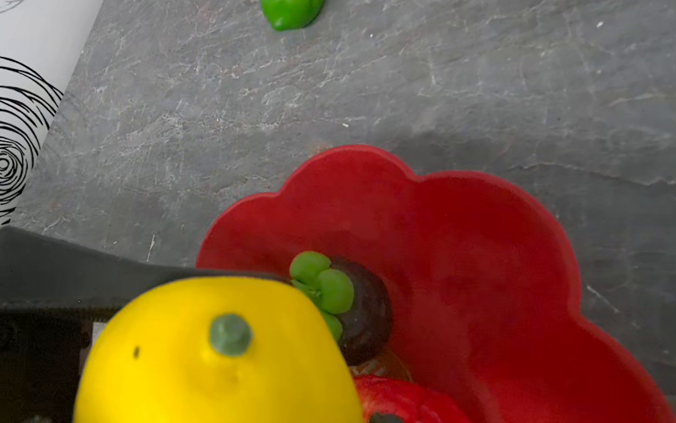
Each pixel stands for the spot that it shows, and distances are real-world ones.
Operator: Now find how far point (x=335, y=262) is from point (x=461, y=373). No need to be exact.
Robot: approximately 8 centimetres
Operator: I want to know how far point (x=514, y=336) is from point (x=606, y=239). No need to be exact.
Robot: approximately 6 centimetres
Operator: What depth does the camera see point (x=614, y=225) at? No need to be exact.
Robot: approximately 26 centimetres
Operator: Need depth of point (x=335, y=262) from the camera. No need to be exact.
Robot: approximately 26 centimetres
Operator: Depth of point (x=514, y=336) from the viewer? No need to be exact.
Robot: approximately 25 centimetres
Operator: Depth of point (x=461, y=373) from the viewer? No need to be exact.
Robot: approximately 27 centimetres
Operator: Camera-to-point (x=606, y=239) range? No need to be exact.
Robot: approximately 26 centimetres
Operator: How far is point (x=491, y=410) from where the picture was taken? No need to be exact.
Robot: approximately 26 centimetres
